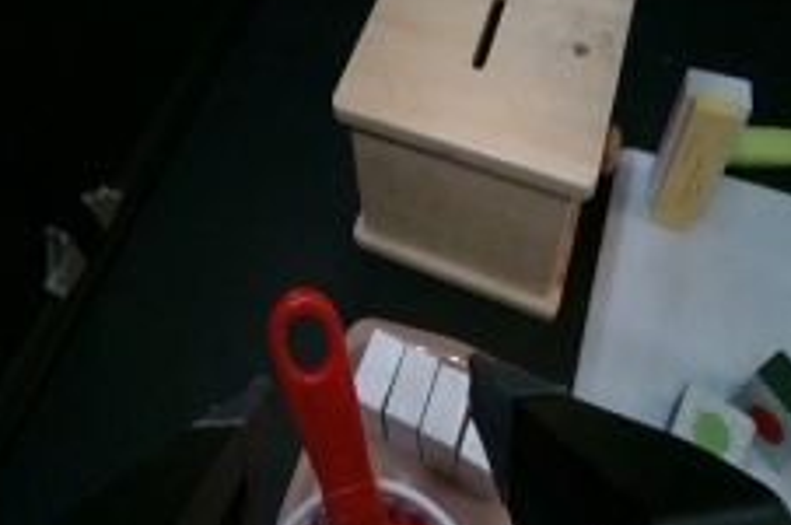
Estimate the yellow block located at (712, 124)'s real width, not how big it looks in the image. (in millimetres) 28 mm
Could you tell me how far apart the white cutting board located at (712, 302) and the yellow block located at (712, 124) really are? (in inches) 3.3 in
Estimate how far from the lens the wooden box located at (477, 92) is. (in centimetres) 29.5 cm
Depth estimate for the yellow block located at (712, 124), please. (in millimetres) 311 mm
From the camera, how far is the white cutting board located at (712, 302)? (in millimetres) 338 mm
